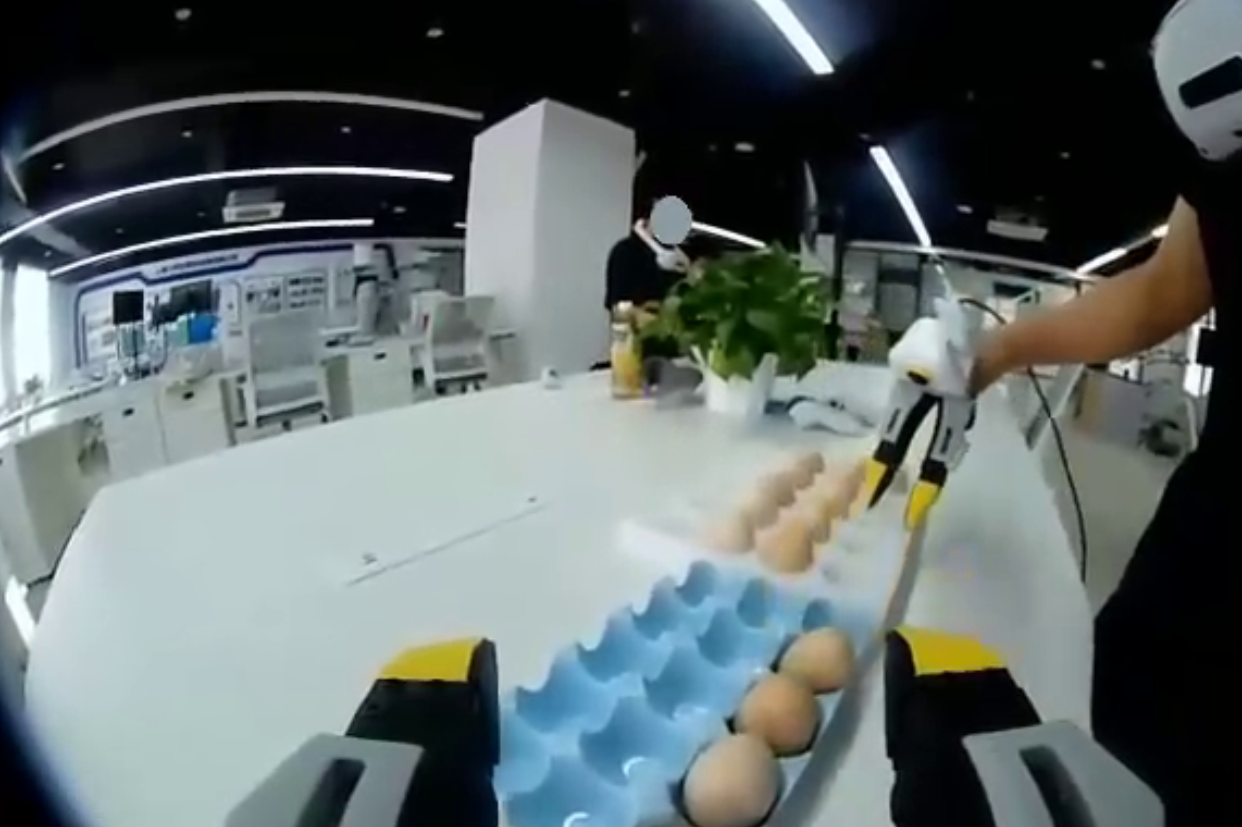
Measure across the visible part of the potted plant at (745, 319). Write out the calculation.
True size ≈ 28.0 cm
Edges: (699, 268), (795, 375)
Apparent size = √((795 − 699)² + (375 − 268)²) = 144 px
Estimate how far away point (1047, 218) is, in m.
3.647
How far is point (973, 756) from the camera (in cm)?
5.2
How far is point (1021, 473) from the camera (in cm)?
64.0
